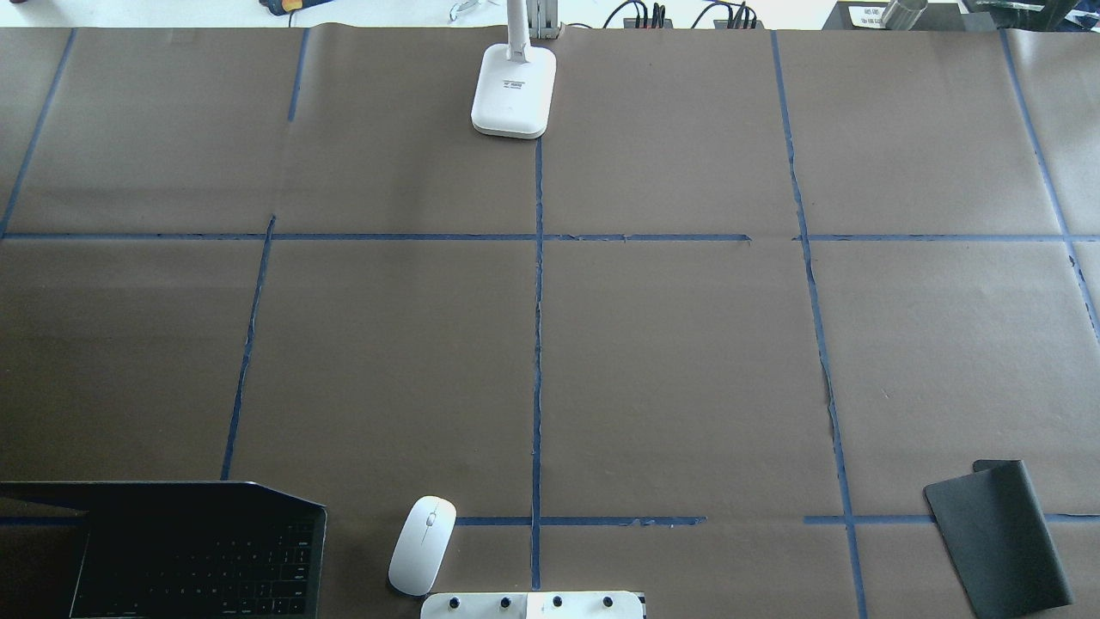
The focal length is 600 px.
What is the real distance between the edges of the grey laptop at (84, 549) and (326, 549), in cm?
29.4
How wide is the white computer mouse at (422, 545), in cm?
5.7
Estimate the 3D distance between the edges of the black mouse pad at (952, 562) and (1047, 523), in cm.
13.3
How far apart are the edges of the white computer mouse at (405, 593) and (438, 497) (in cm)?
11.5
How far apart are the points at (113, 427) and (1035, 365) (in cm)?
124.9
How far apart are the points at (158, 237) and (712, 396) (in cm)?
83.6
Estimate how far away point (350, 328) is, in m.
0.847
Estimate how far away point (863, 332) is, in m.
0.853
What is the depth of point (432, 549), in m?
0.722
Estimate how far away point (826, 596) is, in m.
0.731
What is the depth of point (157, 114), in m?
0.974
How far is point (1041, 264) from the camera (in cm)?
89.3
